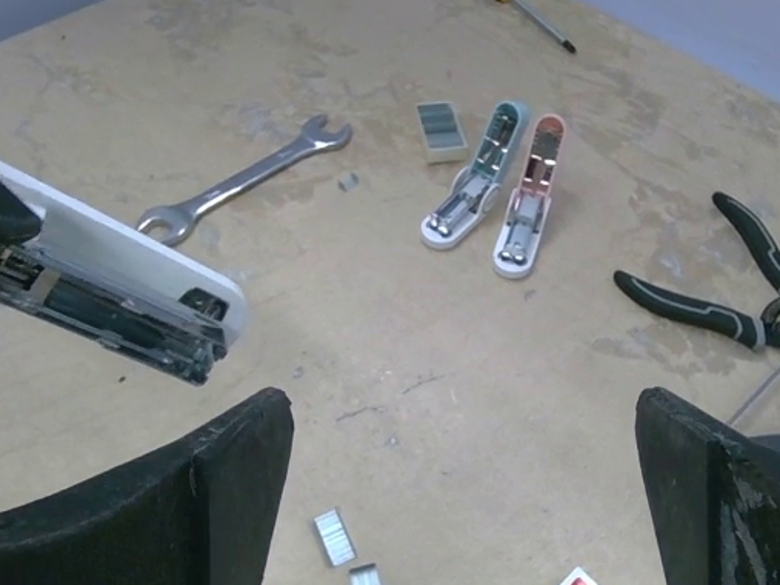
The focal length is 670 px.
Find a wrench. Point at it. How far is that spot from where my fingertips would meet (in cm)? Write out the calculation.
Where the fingertips would meet: pixel (463, 401), depth ~ 15.0 cm
Wrench: pixel (174, 217), depth ~ 44.5 cm
Ahead = object depth - fingertip depth = 44.5 - 15.0 = 29.5 cm
Right of the fingertips ~ -19.6 cm
Down from the fingertips ~ -9.2 cm
Total distance = sqrt(ahead**2 + right**2 + down**2) = sqrt(29.5**2 + (-19.6)**2 + (-9.2)**2) = 36.6 cm
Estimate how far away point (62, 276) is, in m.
0.162
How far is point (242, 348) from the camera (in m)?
0.398
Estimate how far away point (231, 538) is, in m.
0.111
